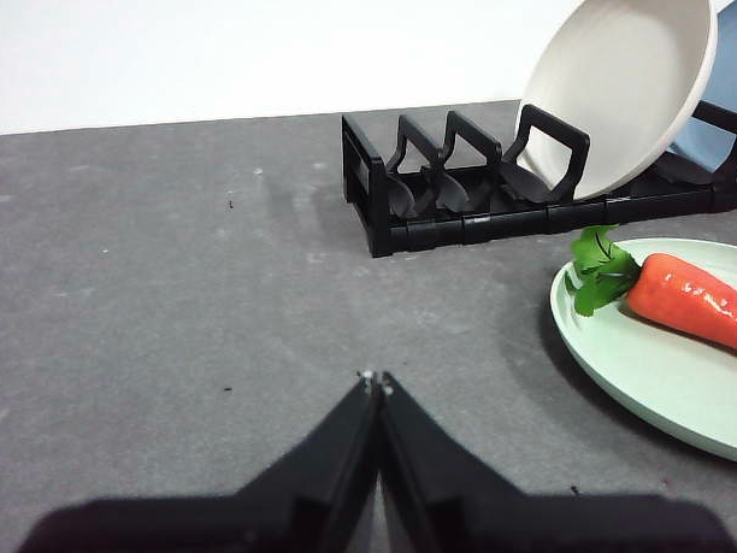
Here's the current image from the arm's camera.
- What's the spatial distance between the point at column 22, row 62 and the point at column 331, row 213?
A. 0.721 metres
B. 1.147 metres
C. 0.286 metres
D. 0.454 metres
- D
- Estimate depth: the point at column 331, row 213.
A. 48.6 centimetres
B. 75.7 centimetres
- A
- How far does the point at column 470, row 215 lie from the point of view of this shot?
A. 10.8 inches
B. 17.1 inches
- B
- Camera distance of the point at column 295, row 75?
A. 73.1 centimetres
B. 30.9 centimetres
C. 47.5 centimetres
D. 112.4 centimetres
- A
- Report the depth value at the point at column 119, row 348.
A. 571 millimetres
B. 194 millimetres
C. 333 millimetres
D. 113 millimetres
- C
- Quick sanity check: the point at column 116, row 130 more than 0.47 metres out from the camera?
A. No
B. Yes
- B
